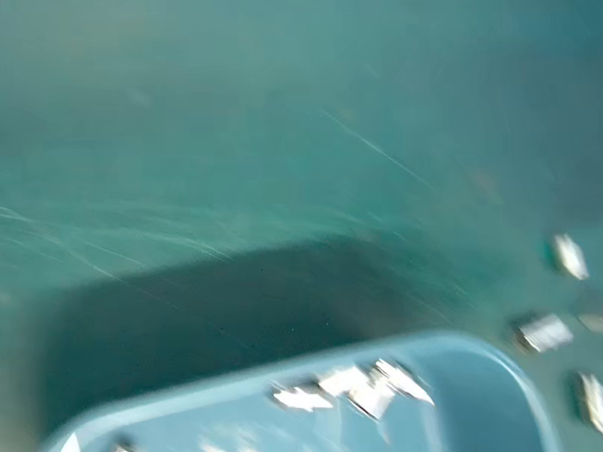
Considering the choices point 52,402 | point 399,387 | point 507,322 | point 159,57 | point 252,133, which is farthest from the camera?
point 507,322

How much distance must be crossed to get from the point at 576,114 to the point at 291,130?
0.632ft

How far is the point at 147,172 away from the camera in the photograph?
0.27m

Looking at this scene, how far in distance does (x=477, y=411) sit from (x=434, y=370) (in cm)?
2.5

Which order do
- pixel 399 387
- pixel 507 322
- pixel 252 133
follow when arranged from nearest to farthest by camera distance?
pixel 252 133 → pixel 399 387 → pixel 507 322

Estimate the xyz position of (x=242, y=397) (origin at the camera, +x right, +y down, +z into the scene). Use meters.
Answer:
(-0.035, 0.086, 0.284)

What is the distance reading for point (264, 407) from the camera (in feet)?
0.95

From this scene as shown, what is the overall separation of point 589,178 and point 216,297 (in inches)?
9.95

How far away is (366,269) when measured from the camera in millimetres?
322

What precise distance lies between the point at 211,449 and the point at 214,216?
0.11 m

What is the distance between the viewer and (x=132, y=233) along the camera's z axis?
0.26 meters

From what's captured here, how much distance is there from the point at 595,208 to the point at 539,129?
0.06 m

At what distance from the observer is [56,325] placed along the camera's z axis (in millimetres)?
244

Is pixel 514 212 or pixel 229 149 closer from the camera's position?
pixel 229 149

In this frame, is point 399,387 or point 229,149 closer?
point 229,149

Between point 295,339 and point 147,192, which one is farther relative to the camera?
point 295,339

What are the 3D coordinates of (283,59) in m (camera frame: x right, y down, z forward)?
(-0.012, -0.093, 0.306)

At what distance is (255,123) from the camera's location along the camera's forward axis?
0.974 ft

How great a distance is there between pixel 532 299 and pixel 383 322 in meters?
0.10

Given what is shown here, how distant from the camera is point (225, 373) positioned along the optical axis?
0.28 metres

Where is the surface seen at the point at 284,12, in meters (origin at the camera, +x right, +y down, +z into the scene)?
(-0.011, -0.121, 0.308)

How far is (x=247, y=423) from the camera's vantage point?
0.28m

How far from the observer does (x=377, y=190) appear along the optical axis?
0.33m
